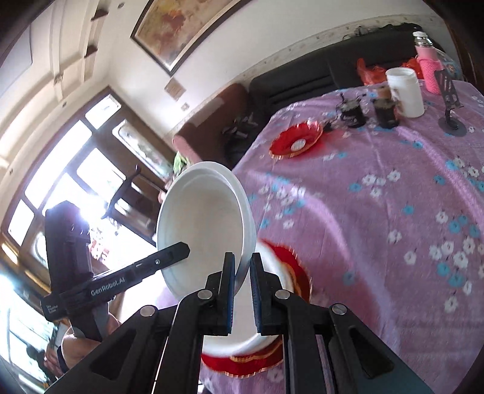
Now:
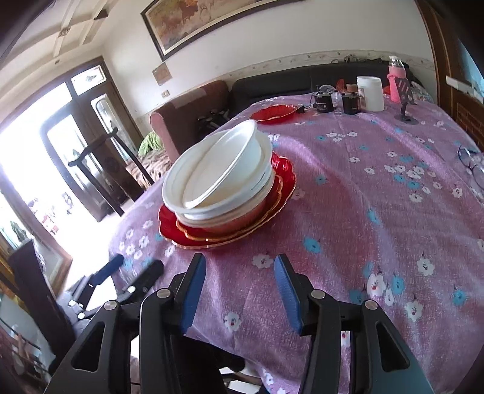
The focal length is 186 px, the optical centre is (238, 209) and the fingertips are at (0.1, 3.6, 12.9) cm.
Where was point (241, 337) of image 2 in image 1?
out of view
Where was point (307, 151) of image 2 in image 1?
[337, 230]
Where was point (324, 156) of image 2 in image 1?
[357, 238]
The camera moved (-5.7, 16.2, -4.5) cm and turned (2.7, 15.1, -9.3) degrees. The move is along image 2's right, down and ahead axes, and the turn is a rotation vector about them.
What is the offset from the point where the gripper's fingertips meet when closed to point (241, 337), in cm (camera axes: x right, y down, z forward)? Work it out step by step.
In image 1: out of view, so can't triangulate
Depth ≈ 14.2 cm
Right of the camera ≈ 0.2 cm
Down from the camera ≈ 11.8 cm
Offset = (right, down, depth) − fingertips = (0.2, 11.8, 14.2) − (0.1, 3.6, 12.9) = (0.1, 8.2, 1.3) cm
If I closed now, would that point be between the fingertips? no
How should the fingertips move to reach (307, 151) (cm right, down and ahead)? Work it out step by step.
In image 1: (337, 230)
Lens distortion: too large to triangulate
Depth ≈ 31.0 cm
Right of the camera ≈ 12.5 cm
Down from the camera ≈ -10.5 cm
Offset = (right, down, depth) − fingertips = (12.5, -10.5, 31.0) − (0.1, 3.6, 12.9) = (12.4, -14.1, 18.1) cm
If I closed now, would that point be between the fingertips? no
